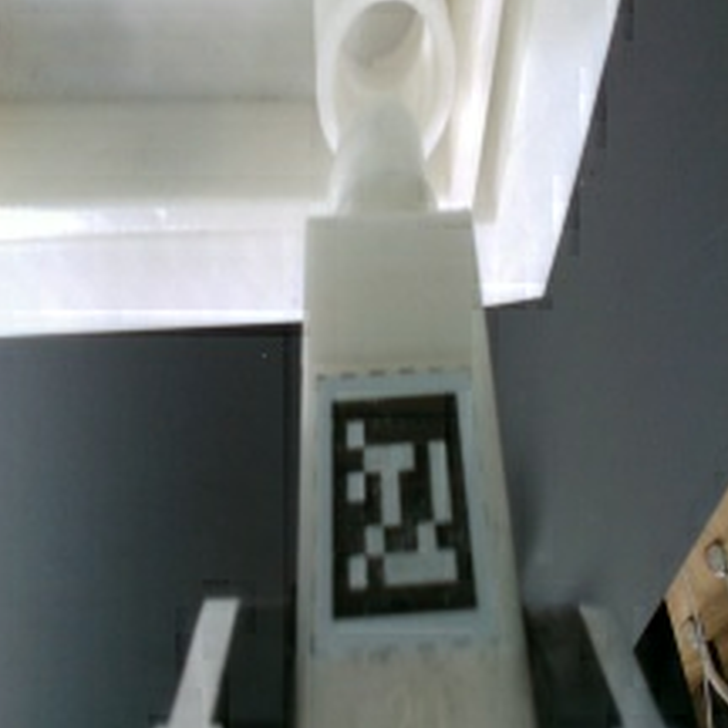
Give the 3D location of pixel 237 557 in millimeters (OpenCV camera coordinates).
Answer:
(-64, 56, 273)

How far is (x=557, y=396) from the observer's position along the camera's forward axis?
0.235 meters

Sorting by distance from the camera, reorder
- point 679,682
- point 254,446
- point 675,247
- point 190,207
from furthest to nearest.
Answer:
point 679,682 > point 254,446 > point 675,247 > point 190,207

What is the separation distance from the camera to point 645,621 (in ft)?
1.154

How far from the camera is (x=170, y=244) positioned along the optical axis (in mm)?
143

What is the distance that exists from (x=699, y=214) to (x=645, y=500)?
0.379 ft

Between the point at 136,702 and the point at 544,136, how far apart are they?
0.319 meters

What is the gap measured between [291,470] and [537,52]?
155mm

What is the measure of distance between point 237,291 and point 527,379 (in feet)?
0.432

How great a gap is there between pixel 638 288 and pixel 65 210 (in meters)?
0.198

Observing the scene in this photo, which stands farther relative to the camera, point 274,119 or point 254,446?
point 254,446

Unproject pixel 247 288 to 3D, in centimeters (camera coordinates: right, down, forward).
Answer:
(-3.3, -1.2, 15.1)

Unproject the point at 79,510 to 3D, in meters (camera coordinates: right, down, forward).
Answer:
(-0.129, 0.037, 0.243)

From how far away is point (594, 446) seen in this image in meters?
0.255

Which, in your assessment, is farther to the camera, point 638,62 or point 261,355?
point 261,355

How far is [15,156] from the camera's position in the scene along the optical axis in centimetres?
14.1

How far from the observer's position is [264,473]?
242 mm

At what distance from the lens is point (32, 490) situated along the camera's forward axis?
23.4 cm

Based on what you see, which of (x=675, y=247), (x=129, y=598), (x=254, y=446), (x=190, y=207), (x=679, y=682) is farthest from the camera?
(x=679, y=682)

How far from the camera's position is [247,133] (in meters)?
0.149

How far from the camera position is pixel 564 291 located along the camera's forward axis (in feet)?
0.676

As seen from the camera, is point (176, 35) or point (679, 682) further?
point (679, 682)

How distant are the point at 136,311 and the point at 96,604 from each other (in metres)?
0.170
